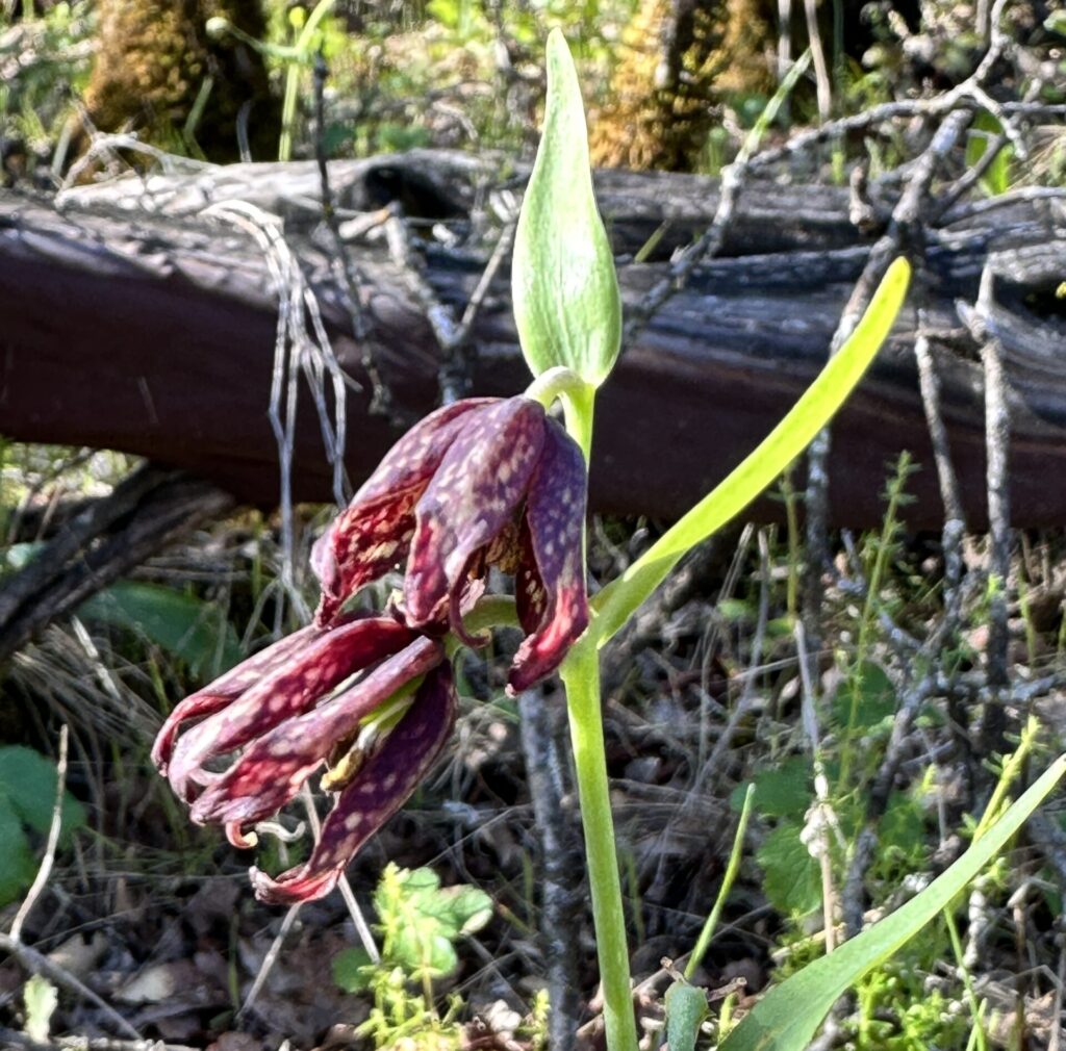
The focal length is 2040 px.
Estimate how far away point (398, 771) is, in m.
0.275
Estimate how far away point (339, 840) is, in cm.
27.6
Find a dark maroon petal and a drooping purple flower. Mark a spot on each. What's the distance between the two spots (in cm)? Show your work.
Dark maroon petal: pixel (552, 560), depth ≈ 26.1 cm
Drooping purple flower: pixel (310, 739), depth ≈ 26.9 cm
Offset in the image plane ≈ 4.0 cm
Depth offset = 26.9 - 26.1 = 0.8 cm
Distance = √(offset in the image plane² + depth offset²) = √(4.0² + 0.8²) = 4.1 cm
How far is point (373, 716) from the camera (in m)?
0.277
